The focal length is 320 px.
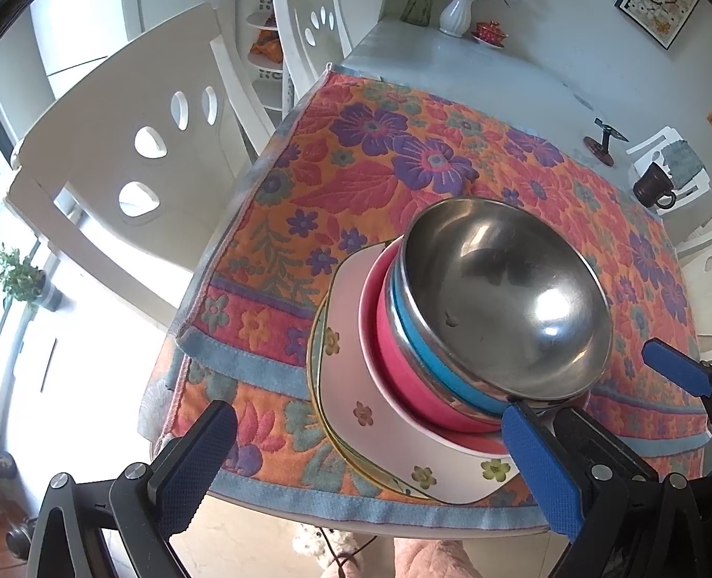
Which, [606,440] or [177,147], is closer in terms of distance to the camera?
[606,440]

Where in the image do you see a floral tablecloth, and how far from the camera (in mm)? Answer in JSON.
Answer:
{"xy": [371, 174], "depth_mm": 319}

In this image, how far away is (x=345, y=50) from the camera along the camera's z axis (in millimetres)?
667

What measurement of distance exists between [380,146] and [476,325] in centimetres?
26.2

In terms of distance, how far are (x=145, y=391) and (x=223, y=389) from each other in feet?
0.236

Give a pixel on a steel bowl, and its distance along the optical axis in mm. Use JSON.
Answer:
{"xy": [505, 298], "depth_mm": 169}

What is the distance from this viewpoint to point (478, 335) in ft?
0.539

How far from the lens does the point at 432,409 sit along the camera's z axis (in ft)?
0.434

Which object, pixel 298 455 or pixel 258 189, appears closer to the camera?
pixel 298 455

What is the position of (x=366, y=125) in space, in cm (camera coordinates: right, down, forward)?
(1.2, -20.7, 36.5)

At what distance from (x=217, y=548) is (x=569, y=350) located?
102.4 cm

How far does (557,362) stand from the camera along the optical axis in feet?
0.451

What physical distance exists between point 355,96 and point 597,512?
0.474 metres

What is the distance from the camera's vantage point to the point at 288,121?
0.361 m

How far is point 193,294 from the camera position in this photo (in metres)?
0.236

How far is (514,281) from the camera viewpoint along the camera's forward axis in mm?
169

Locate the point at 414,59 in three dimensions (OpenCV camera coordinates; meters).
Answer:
(0.118, -0.494, 0.542)

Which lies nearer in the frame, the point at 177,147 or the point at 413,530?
the point at 413,530

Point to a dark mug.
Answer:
(653, 187)

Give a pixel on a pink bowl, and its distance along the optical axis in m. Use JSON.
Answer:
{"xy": [396, 376], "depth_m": 0.140}

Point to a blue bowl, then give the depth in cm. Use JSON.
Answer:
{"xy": [422, 345], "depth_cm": 12.0}

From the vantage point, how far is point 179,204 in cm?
31.3

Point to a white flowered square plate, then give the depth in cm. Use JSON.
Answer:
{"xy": [350, 381], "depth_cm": 18.1}
